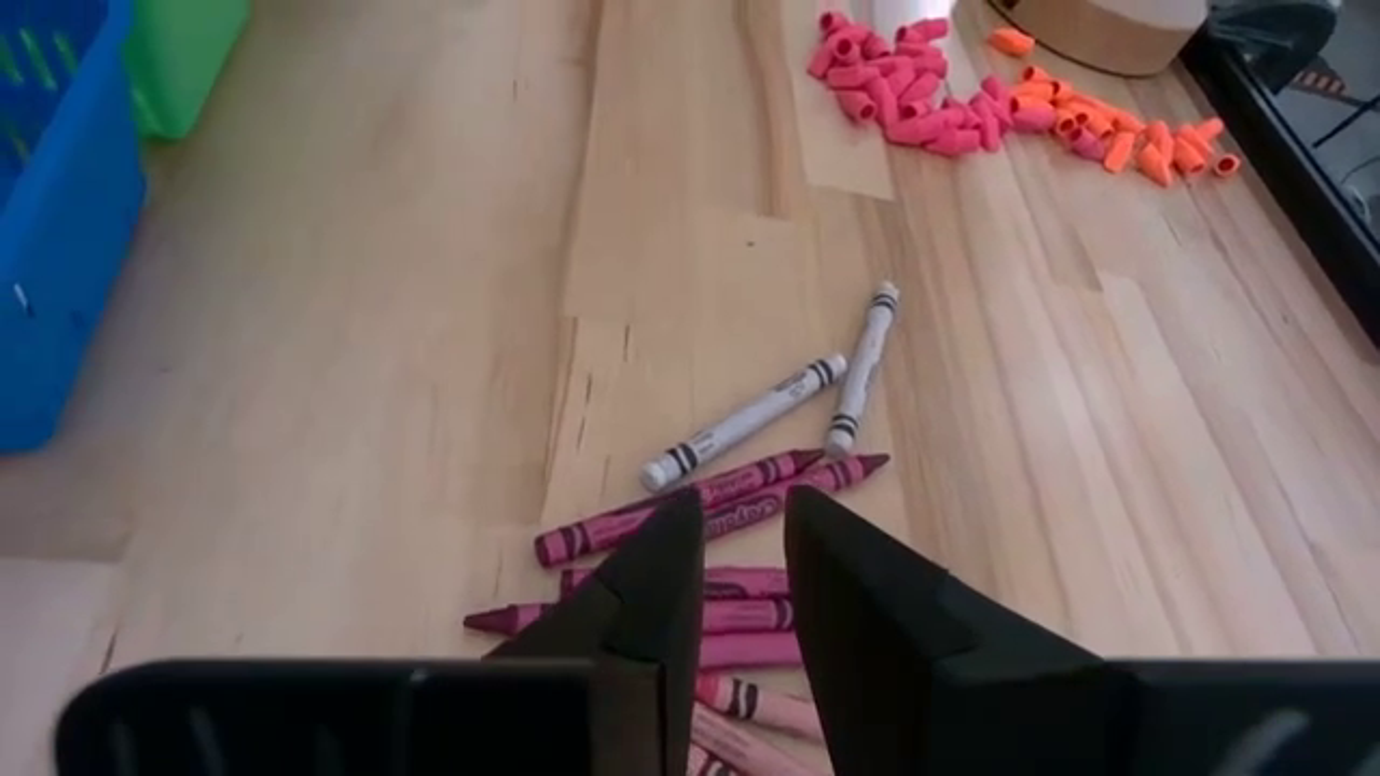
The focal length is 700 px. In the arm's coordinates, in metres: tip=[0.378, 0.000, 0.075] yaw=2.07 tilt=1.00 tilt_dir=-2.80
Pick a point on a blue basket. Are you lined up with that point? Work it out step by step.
Blue basket: pixel (70, 147)
Where the gripper would land if lowered straight down: (646, 656)
Gap right in the image ≈ -0.141 m
Gap up in the image ≈ 0.079 m
Image right, in the arm's axes = (cos(yaw), sin(yaw)) = (cos(2.07), sin(2.07)) = (-0.479, 0.878)
Image up, in the arm's axes = (-sin(yaw), cos(yaw)) = (-0.878, -0.479)
Move = gap right * image right + gap up * image up = -0.141 * (-0.479, 0.878) + 0.079 * (-0.878, -0.479) = (-0.002, -0.162) m
New position = tip + move = (0.378, 0.000) + (-0.002, -0.162) = (0.376, -0.162) m
Length of the move = sqrt((-0.002)^2 + (-0.162)^2) = 0.162 m
Lined up (within 0.02 m)? 0.162 >= 0.02, so no
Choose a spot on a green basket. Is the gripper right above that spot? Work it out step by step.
Green basket: pixel (184, 33)
Where the gripper would land if lowered straight down: (646, 656)
Gap right in the image ≈ -0.151 m
Gap up in the image ≈ 0.151 m
Image right, in the arm's axes = (cos(yaw), sin(yaw)) = (cos(2.07), sin(2.07)) = (-0.479, 0.878)
Image up, in the arm's axes = (-sin(yaw), cos(yaw)) = (-0.878, -0.479)
Move = gap right * image right + gap up * image up = -0.151 * (-0.479, 0.878) + 0.151 * (-0.878, -0.479) = (-0.060, -0.205) m
New position = tip + move = (0.378, 0.000) + (-0.060, -0.205) = (0.318, -0.205) m
Length of the move = sqrt((-0.060)^2 + (-0.205)^2) = 0.214 m
Lined up (within 0.02 m)? 0.214 >= 0.02, so no
